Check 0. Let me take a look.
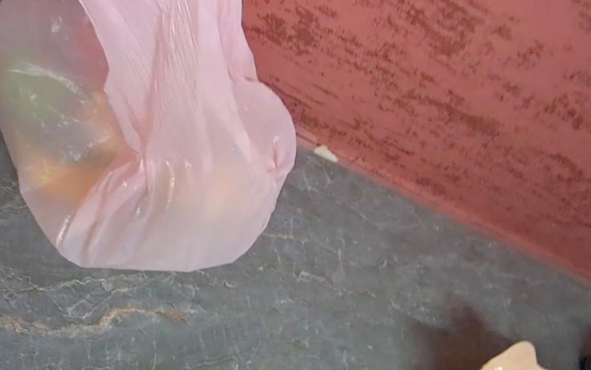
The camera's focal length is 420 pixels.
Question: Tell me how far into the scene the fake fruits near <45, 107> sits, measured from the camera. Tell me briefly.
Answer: Roughly 304 millimetres.

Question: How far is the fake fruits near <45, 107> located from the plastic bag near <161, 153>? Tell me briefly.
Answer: It comes to 119 millimetres.

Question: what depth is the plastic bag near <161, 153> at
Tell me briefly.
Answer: 275 millimetres, roughly.

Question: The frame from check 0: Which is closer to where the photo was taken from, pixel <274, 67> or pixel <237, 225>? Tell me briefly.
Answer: Pixel <237, 225> is closer.

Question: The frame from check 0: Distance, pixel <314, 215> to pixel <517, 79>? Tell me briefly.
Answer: Around 245 millimetres.

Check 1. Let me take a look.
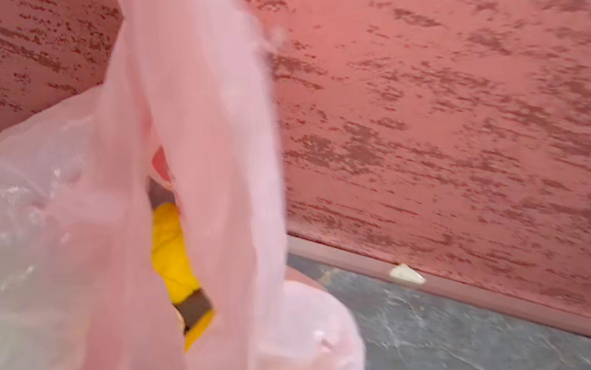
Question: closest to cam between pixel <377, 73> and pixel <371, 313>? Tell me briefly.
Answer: Pixel <377, 73> is closer to the camera.

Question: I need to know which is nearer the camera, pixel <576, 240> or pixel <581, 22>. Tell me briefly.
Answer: Pixel <581, 22> is nearer.

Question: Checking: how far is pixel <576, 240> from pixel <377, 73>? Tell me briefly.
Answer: Just about 258 millimetres.

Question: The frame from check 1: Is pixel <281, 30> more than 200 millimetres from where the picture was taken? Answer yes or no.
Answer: Yes

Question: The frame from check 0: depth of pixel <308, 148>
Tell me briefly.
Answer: About 576 millimetres from the camera.

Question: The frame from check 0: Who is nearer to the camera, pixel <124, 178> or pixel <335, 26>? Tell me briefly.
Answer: Pixel <124, 178> is closer.

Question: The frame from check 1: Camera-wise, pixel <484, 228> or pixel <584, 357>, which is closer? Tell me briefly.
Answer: Pretty sure it's pixel <484, 228>.

